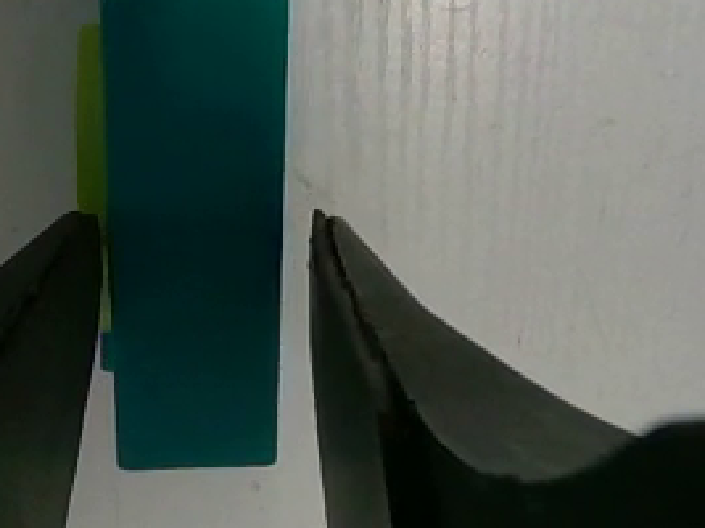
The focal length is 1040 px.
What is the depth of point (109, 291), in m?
0.148
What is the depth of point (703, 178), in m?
0.187
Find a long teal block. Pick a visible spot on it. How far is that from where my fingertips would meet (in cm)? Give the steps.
Where the fingertips would meet: pixel (202, 239), depth ~ 14.9 cm
Long teal block: pixel (196, 22), depth ~ 13.3 cm
Forward = object depth - fingertip depth = 13.3 - 14.9 = -1.6 cm
Right of the fingertips ~ 0.0 cm
Down from the fingertips ~ -3.0 cm
Distance = sqrt(forward**2 + right**2 + down**2) = sqrt((-1.6)**2 + 0.0**2 + (-3.0)**2) = 3.4 cm
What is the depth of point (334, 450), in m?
0.109
